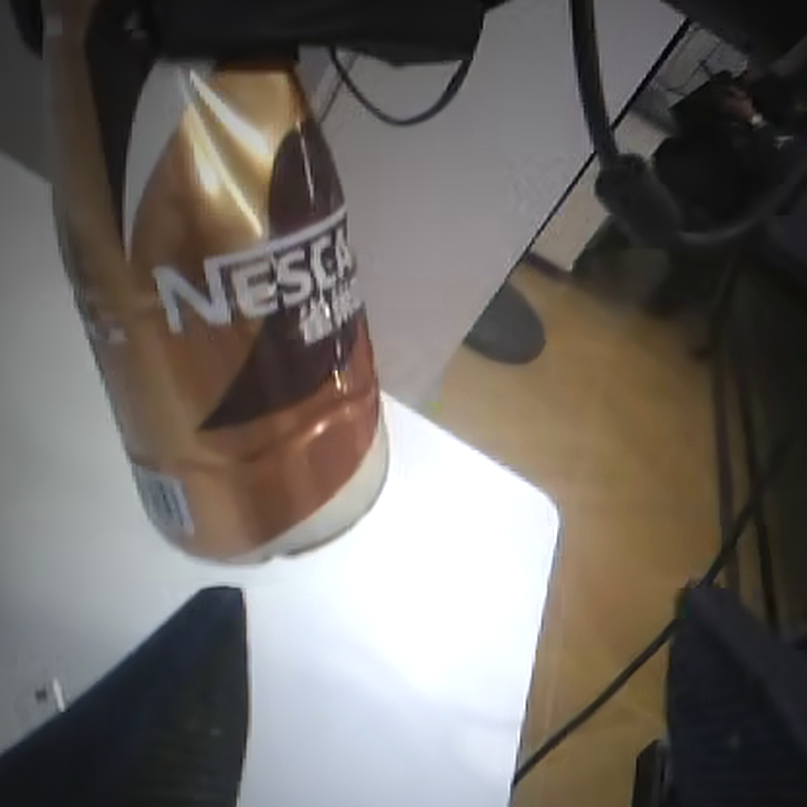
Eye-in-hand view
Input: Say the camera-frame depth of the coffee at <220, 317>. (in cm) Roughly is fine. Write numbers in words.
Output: nineteen centimetres
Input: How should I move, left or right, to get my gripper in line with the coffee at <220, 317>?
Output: left
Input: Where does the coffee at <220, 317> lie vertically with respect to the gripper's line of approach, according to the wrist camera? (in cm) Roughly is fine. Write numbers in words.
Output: up: two centimetres
